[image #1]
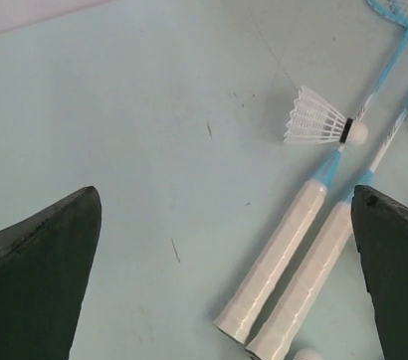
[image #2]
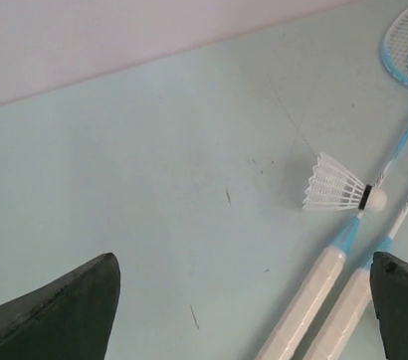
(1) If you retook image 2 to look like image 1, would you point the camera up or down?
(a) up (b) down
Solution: b
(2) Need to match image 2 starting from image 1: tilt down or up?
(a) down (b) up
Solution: b
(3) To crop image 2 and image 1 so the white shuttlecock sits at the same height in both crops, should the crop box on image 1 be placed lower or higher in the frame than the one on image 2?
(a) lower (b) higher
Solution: b
